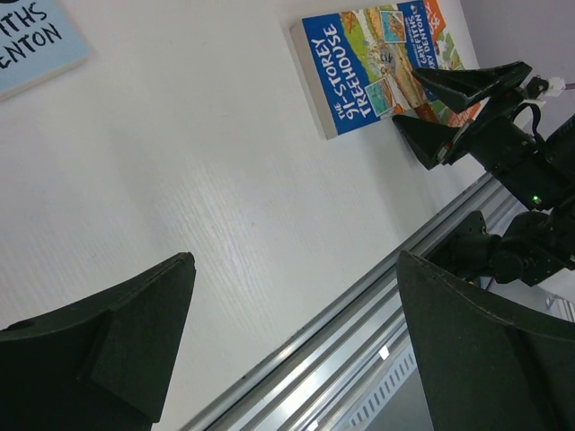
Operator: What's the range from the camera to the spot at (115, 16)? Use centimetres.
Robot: The depth is 29.4 centimetres.
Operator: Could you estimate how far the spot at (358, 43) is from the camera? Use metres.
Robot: 0.413 metres.
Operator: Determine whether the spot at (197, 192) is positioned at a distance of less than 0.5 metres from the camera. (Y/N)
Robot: Y.
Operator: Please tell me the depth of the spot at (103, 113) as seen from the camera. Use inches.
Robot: Depth: 11.2 inches.
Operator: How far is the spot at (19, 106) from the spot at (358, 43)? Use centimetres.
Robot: Straight line: 34.3 centimetres.
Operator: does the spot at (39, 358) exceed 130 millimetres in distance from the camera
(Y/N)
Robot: N.
